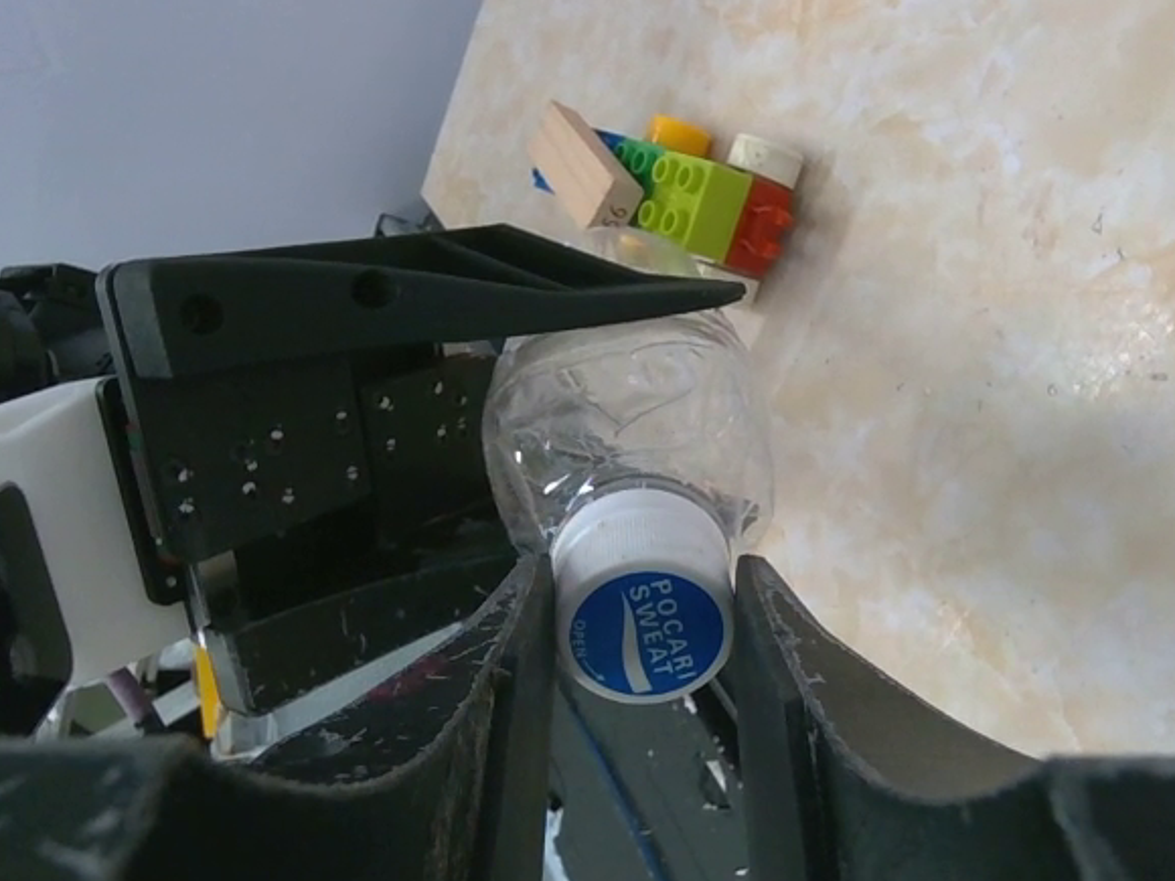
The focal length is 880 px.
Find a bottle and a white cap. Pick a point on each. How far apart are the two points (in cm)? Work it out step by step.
Bottle: pixel (622, 410), depth ≈ 17.7 cm
White cap: pixel (641, 545), depth ≈ 13.5 cm
Offset in the image plane ≈ 2.3 cm
Depth offset = 17.7 − 13.5 = 4.2 cm
Straight-line distance = √(offset in the image plane² + depth offset²) = √(2.3² + 4.2²) = 4.8 cm
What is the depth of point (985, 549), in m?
0.251
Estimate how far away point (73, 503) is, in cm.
17.0
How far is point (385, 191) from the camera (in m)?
0.711
